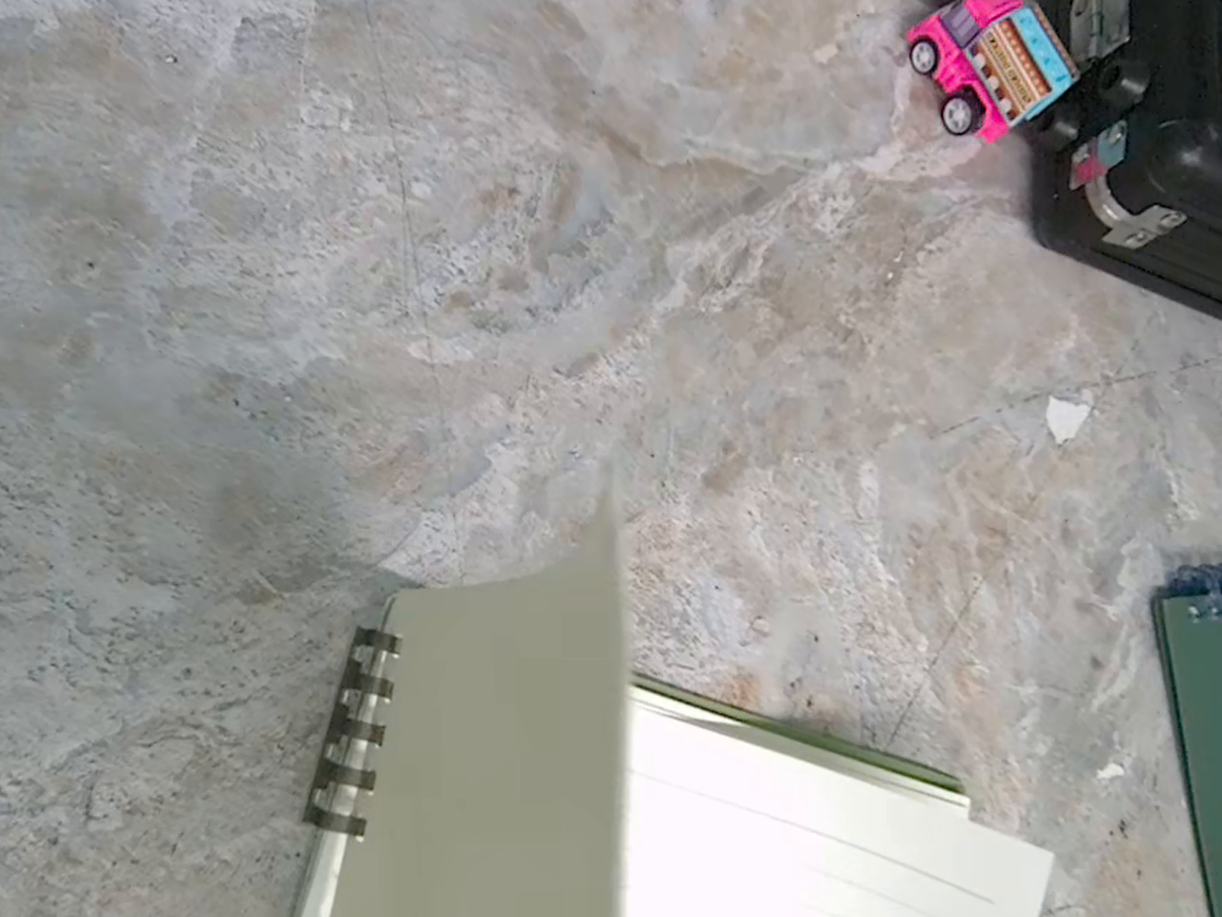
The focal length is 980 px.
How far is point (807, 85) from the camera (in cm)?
32.9
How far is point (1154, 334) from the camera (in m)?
0.363
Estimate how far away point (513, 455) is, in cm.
26.8
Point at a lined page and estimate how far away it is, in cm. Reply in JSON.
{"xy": [834, 916], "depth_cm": 27.4}
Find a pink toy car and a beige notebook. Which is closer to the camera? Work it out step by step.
Pink toy car: at (990, 50), depth ~ 32.2 cm
Beige notebook: at (709, 910), depth ~ 26.1 cm
Comparison: 26.1 < 32.2
Closer: beige notebook
